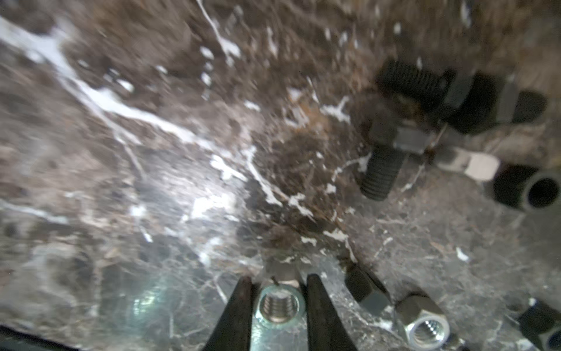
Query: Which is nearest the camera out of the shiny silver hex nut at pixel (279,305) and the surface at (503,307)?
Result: the shiny silver hex nut at pixel (279,305)
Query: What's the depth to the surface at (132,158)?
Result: ~101 mm
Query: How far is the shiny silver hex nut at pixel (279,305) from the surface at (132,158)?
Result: ~100 mm
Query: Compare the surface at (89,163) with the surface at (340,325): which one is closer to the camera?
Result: the surface at (340,325)
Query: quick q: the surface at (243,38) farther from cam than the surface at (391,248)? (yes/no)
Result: no
